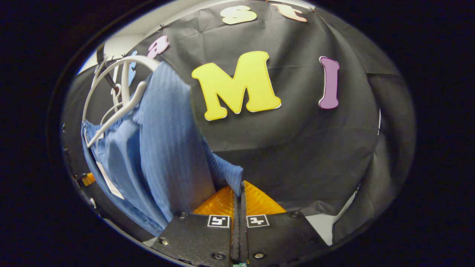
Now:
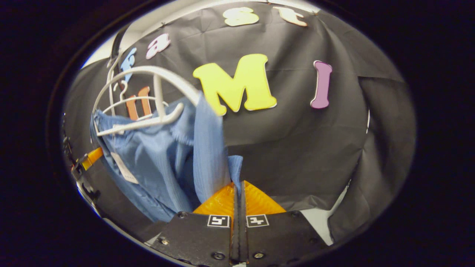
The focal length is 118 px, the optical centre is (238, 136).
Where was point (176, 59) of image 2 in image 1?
[175, 60]
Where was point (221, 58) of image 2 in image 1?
[220, 57]
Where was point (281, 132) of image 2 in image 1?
[286, 135]
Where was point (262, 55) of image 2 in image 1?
[263, 52]
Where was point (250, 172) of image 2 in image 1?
[254, 178]
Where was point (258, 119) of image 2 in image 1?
[262, 122]
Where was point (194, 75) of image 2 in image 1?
[193, 75]
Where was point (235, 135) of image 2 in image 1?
[238, 139]
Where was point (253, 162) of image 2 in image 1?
[257, 168]
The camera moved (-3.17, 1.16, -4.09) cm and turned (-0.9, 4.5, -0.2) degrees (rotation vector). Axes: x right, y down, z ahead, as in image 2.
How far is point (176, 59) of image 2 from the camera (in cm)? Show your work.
Same point in image 1: (175, 60)
Lens distortion: too large to triangulate
Estimated depth: about 45.8 cm
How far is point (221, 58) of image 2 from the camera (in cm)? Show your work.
Same point in image 1: (220, 57)
Lens distortion: too large to triangulate
Estimated depth: about 45.1 cm
